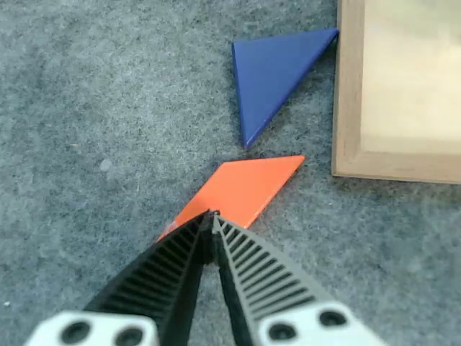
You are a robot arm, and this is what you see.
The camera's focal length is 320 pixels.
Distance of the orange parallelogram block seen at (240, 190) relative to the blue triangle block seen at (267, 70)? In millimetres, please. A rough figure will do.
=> Approx. 53 mm.
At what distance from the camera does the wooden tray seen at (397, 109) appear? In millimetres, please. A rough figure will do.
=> Approx. 137 mm.
